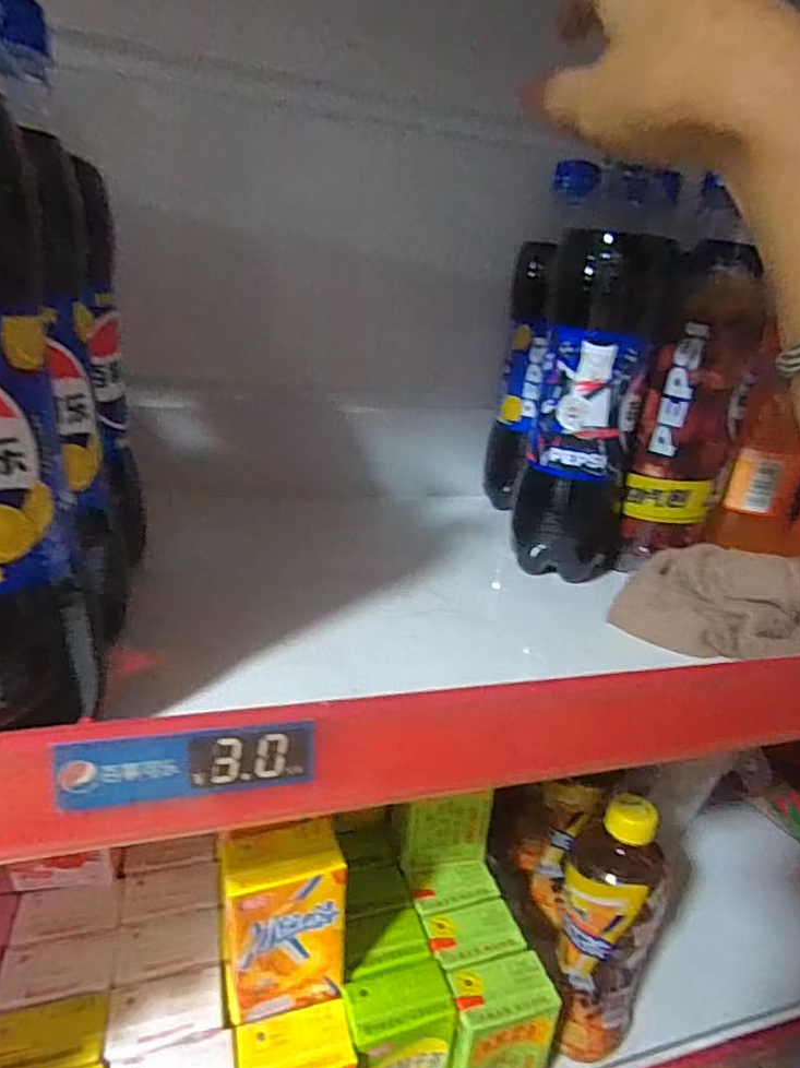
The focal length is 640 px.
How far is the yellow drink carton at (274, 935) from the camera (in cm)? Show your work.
Endpoints: (280, 824), (286, 1011)
Real size ≈ 11.2 cm
Apparent size = √((286 - 280)² + (1011 - 824)²) = 187 px
Distance = focal length · real size / apparent size = 640 · 11.2 / 187 = 38.3 cm
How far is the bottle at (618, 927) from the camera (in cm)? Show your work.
Endpoints: (616, 795), (606, 1057)
Real size ≈ 18.2 cm
Apparent size = √((616 - 606)² + (1057 - 795)²) = 262 px
Distance = focal length · real size / apparent size = 640 · 18.2 / 262 = 44.5 cm
